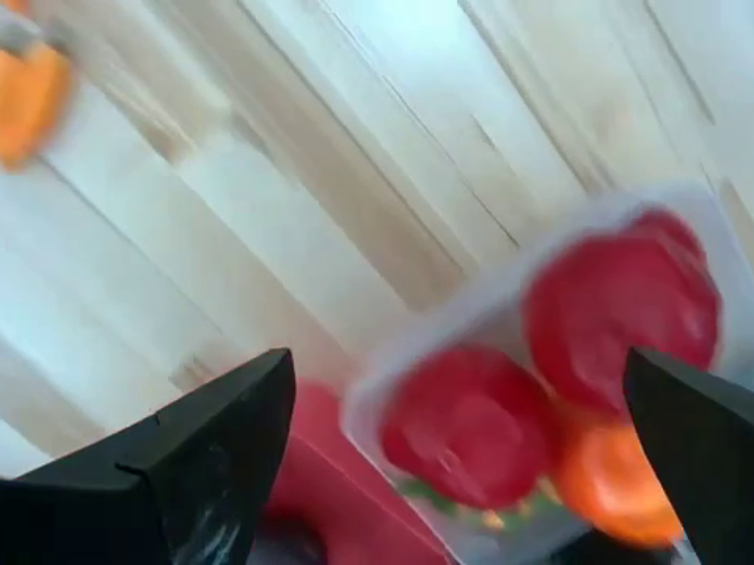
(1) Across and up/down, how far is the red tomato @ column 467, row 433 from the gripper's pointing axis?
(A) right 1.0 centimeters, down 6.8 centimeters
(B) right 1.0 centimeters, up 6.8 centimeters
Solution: A
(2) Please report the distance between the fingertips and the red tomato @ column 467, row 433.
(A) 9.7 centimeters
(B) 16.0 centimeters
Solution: A
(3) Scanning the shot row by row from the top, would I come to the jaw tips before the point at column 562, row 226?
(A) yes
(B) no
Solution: B
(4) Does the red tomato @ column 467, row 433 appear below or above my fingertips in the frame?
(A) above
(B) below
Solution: B
